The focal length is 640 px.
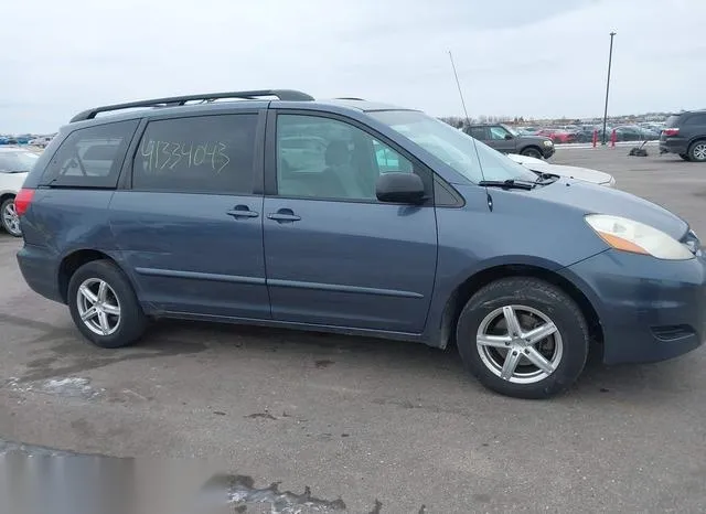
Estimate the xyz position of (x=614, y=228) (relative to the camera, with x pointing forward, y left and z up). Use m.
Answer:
(3.49, -1.44, 0.15)

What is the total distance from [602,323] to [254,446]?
1975 millimetres

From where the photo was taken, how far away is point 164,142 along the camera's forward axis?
4473 mm

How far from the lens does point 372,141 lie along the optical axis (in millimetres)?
3926

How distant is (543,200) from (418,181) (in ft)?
2.32

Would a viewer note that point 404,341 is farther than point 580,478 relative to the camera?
Yes

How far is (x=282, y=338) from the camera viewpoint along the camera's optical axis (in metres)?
4.89

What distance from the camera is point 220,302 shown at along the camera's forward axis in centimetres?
434

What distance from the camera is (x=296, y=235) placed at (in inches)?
156

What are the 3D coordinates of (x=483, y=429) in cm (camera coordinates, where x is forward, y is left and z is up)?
(339, -70, -92)

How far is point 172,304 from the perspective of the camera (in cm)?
453

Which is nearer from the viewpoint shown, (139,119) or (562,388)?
(562,388)

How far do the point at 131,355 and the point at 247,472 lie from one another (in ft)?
6.54

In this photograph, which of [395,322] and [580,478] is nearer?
[580,478]

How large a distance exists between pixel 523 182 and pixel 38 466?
3.16 metres

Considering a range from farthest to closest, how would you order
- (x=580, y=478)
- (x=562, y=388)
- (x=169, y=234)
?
(x=169, y=234) > (x=562, y=388) > (x=580, y=478)

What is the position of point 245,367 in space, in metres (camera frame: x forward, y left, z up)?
(4.36, 0.74, -0.76)

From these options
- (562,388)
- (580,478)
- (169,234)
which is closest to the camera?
(580,478)

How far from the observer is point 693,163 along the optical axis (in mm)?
19109

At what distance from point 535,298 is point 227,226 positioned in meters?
1.97

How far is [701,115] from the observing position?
19359mm

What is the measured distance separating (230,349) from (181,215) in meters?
1.09

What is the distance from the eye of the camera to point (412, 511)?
274cm
